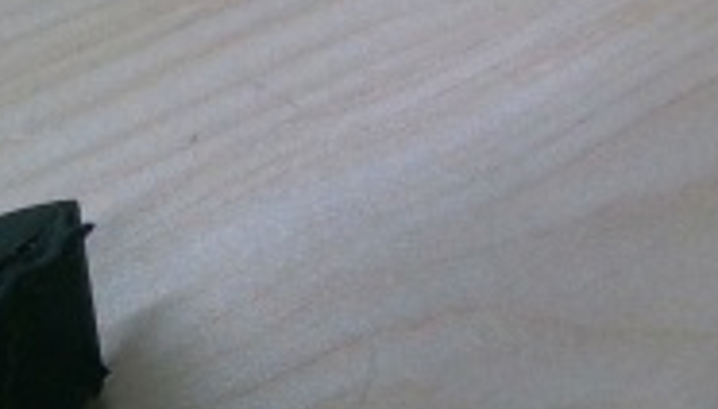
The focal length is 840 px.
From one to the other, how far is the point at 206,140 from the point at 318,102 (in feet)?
0.052

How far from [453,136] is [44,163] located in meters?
0.055

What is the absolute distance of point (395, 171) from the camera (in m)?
0.110

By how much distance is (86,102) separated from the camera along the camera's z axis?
11.8 cm

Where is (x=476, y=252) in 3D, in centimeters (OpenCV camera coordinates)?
(1.5, 0.6, 10.5)

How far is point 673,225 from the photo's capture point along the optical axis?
10.5cm

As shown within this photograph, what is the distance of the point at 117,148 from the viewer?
11.4cm

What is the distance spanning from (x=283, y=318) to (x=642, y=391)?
4.4 centimetres

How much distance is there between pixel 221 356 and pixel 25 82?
0.050 m

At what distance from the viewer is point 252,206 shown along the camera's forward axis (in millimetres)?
110

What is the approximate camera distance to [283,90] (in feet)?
0.384

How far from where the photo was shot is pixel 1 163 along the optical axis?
0.114 meters

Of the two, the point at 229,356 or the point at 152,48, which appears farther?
the point at 152,48

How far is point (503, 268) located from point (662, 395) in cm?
2.4

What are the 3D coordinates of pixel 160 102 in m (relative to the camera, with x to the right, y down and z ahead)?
(-0.027, -0.014, 0.117)

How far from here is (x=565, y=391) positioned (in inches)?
3.80

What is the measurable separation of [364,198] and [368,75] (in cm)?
1.9

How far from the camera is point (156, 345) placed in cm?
10.2

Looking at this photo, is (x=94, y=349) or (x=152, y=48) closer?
(x=94, y=349)

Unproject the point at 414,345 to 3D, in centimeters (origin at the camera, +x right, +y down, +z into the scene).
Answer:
(0.7, 1.7, 10.0)
